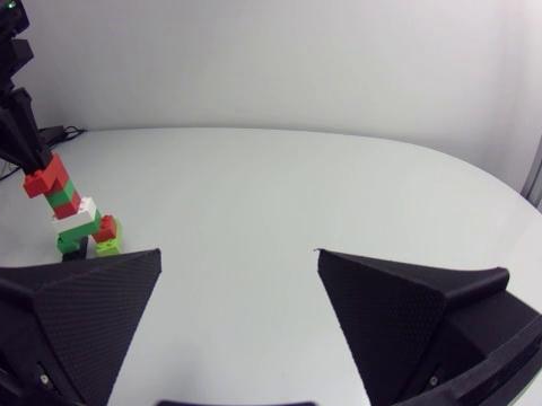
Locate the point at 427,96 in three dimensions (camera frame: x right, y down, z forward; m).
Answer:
(0.433, -0.278, 0.560)

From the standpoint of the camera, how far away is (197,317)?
26.6cm

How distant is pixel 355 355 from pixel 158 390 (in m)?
0.222

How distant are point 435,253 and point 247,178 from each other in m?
0.362

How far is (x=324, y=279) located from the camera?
109mm

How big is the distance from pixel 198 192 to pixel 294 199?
0.176 metres

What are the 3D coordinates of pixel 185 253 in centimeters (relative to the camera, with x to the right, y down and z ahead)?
(-11.9, 7.2, 34.5)

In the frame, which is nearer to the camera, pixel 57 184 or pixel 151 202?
pixel 57 184

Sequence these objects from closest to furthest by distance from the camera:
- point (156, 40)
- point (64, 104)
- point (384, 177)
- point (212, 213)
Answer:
1. point (212, 213)
2. point (384, 177)
3. point (156, 40)
4. point (64, 104)

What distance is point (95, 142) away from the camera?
716mm

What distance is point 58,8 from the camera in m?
0.482

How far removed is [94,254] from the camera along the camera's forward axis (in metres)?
0.331

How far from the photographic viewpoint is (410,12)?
1.411 ft

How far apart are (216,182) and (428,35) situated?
0.638 metres

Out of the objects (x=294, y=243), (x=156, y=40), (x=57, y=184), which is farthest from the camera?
(x=156, y=40)

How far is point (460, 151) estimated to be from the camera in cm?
62.7

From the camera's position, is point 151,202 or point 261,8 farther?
point 261,8

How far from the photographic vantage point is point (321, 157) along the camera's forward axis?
1.842ft

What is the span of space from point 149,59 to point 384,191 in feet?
2.383

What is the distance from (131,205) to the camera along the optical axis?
0.431 metres

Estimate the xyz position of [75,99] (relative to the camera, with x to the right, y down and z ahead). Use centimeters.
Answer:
(-77.4, -41.1, 74.5)

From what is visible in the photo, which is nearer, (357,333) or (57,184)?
(357,333)

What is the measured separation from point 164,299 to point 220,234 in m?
0.132
